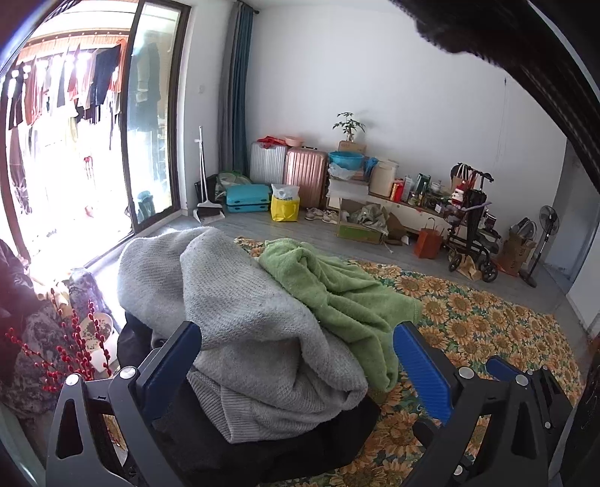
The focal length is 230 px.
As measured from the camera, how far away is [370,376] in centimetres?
17.7

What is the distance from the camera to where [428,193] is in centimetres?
196.2

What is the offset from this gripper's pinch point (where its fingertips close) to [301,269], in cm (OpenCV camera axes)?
(0.5, -2.5, 6.1)

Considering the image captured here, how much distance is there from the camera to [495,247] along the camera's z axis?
1602 mm

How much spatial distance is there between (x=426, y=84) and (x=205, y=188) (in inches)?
99.44

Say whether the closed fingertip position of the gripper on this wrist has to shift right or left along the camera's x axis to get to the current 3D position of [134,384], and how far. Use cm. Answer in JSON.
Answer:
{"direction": "left", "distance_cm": 5.5}

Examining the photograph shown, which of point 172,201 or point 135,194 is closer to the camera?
point 135,194

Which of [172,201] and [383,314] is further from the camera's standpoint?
[172,201]

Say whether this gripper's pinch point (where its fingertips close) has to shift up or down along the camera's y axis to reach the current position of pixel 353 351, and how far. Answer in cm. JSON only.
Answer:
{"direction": "down", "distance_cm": 4.6}

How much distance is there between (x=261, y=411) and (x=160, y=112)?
8.066 feet

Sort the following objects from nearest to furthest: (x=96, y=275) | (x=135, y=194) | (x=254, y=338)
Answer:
(x=254, y=338), (x=96, y=275), (x=135, y=194)

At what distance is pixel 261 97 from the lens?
2195 mm

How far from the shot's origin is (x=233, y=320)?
156 millimetres

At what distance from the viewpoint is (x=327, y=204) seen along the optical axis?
7.578 feet

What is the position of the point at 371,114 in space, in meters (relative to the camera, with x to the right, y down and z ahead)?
(0.775, -1.488, 1.979)

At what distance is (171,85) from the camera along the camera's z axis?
1.47 metres

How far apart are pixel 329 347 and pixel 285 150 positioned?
94.04 inches

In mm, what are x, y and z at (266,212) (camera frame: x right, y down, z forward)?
(-304, -467, 2353)

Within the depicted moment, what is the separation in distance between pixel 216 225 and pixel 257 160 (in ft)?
3.14

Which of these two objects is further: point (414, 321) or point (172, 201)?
point (172, 201)

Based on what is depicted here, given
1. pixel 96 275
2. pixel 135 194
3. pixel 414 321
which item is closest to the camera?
pixel 414 321

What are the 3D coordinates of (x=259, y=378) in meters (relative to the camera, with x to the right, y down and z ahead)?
(-0.030, 0.100, 0.175)

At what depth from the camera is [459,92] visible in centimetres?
149.6

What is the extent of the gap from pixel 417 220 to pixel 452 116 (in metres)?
1.24

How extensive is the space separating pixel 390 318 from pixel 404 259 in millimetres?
1854

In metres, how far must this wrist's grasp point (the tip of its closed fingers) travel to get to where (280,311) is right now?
0.03

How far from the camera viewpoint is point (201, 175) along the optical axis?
6.652 ft
